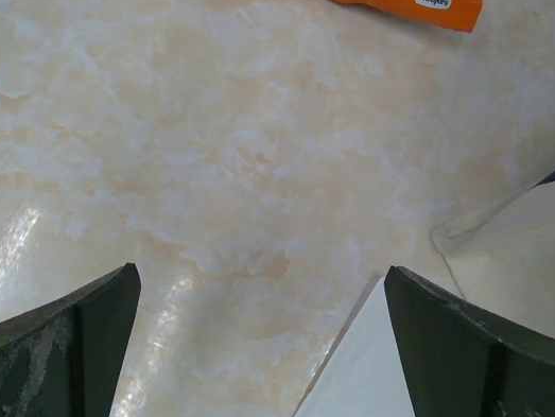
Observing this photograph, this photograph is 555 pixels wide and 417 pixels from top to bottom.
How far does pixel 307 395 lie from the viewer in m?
0.262

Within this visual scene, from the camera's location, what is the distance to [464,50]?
325 mm

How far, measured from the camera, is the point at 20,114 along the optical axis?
0.281 m

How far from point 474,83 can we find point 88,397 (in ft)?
1.074

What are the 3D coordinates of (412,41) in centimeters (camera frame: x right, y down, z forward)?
(10.3, -12.8, 32.2)

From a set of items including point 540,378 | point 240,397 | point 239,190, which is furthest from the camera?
point 239,190

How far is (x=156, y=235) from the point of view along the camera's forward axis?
0.273m

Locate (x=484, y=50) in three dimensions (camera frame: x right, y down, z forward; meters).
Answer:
(0.162, -0.123, 0.327)

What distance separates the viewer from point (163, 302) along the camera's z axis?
0.265 metres

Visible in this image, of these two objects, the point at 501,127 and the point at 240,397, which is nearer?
the point at 240,397

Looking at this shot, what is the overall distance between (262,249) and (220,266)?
0.030m

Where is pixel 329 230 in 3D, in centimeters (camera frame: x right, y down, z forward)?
(3.5, 1.5, 28.5)

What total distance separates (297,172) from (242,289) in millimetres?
89

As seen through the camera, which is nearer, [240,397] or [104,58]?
[240,397]

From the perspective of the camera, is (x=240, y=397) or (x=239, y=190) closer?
(x=240, y=397)

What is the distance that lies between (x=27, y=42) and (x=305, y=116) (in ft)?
0.668

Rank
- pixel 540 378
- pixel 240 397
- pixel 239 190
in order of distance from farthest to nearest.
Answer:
pixel 239 190 > pixel 240 397 > pixel 540 378

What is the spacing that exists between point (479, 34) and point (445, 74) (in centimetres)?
4.8

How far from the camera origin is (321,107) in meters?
0.303

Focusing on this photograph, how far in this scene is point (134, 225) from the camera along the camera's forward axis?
27.3 centimetres

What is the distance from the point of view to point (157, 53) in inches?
11.79

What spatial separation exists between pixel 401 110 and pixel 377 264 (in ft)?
0.379

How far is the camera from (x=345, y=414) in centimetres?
26.2
